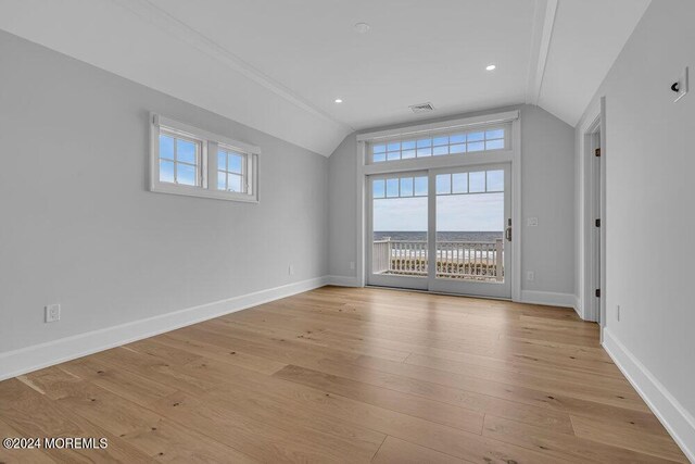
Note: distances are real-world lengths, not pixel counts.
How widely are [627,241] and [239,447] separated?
2695 millimetres

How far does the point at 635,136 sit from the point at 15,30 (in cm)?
414

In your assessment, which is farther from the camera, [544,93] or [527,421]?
[544,93]

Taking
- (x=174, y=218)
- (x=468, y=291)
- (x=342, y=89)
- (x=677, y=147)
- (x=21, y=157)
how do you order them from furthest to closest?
(x=468, y=291), (x=342, y=89), (x=174, y=218), (x=21, y=157), (x=677, y=147)

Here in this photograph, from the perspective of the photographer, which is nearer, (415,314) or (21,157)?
(21,157)

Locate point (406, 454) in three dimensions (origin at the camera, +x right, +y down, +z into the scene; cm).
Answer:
(25, 96, 136)

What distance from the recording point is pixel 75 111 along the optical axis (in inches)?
96.4

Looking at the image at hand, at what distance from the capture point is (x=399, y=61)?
10.4 ft

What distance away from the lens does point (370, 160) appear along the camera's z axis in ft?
17.8

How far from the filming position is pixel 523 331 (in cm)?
302

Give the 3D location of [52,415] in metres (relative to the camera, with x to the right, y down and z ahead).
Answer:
(-1.54, 0.96, 1.66)

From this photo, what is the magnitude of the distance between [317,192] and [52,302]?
12.1ft

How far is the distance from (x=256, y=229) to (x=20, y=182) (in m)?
2.31

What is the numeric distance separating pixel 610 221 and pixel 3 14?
177 inches

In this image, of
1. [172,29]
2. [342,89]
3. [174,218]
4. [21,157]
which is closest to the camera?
[21,157]

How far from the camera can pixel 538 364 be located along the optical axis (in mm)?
2293

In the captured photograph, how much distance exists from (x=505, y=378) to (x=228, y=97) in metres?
3.68

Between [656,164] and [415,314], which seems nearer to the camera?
[656,164]

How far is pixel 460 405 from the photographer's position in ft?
5.72

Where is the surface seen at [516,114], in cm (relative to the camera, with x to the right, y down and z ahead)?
(225, -156, 421)

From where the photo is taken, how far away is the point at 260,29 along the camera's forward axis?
2.65m

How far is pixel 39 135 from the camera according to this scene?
2258 mm

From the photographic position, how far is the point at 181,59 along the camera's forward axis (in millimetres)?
2848
